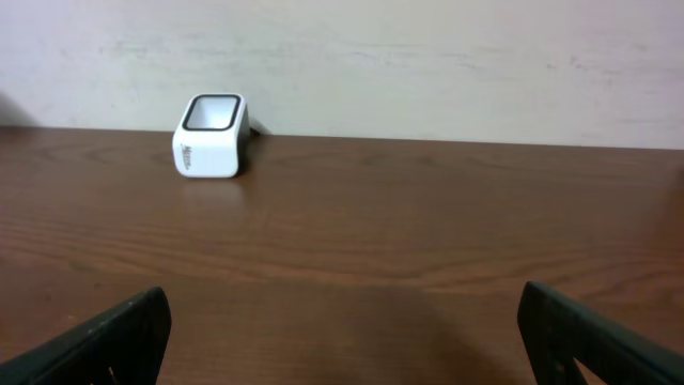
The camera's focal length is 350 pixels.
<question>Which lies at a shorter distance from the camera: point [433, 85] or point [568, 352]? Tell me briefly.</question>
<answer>Should be point [568, 352].</answer>
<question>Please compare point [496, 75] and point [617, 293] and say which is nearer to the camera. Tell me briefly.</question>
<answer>Going with point [617, 293].</answer>
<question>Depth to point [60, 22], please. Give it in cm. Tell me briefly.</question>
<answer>Looks like 55.4 cm.</answer>
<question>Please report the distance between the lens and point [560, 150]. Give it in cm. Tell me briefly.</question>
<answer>The depth is 57.3 cm.</answer>
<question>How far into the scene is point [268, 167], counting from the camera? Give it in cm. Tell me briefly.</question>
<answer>The camera is 51.8 cm from point [268, 167].</answer>
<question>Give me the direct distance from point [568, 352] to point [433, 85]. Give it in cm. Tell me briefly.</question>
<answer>approx 52.6 cm</answer>
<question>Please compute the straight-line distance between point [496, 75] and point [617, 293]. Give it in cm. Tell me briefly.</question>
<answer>Best guess: 35.4 cm.</answer>
